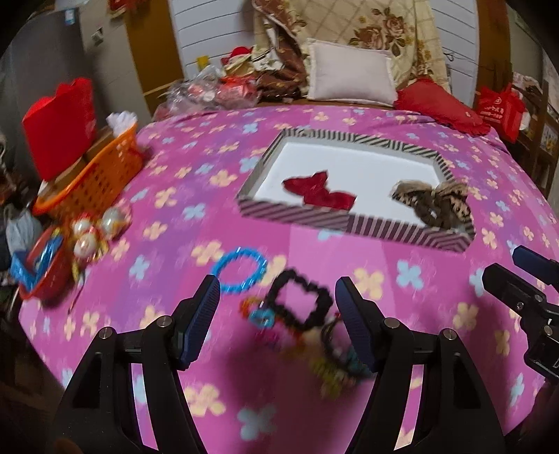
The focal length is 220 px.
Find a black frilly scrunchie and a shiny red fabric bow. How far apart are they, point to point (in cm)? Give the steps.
Black frilly scrunchie: at (299, 302), depth ≈ 21.2 cm
Shiny red fabric bow: at (320, 191), depth ≈ 28.8 cm
Offset in the image plane ≈ 13.2 cm
Depth offset = 28.8 - 21.2 = 7.6 cm
Distance = √(offset in the image plane² + depth offset²) = √(13.2² + 7.6²) = 15.2 cm
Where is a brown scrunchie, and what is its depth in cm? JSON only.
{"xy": [435, 206], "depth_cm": 25.5}
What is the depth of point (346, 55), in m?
0.72
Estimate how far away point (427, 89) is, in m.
0.60
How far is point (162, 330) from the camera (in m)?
0.07
